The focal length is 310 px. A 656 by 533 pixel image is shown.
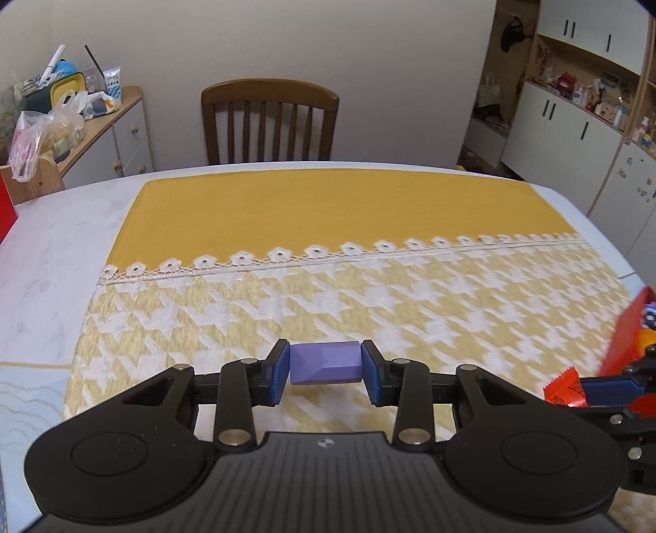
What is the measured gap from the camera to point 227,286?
250 mm

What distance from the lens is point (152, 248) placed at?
27.3 cm

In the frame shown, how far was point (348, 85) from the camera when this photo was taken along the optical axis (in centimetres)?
93.0

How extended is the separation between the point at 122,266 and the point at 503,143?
112.20 inches

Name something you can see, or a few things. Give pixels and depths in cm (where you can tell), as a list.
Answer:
- yellow patterned cloth (328,295): 25.4 cm
- purple block (326,363): 13.3 cm
- red container (627,332)
- wooden chair (270,91): 82.0 cm

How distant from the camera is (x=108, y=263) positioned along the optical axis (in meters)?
0.25

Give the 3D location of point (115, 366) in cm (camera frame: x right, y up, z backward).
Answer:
(-15.6, -6.9, -18.2)

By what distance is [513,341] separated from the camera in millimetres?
235

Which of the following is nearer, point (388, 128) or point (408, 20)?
point (408, 20)

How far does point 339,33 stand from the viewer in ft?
2.57

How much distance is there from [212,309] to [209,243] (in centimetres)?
8.3

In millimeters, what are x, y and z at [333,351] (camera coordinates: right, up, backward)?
(4, -35, -136)

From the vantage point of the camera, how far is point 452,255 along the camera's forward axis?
1.012 feet

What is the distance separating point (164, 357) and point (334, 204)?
245 millimetres

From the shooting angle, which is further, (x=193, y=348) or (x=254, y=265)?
(x=254, y=265)

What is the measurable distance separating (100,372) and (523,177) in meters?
2.74

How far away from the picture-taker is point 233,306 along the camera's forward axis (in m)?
0.24

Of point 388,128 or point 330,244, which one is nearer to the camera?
point 330,244
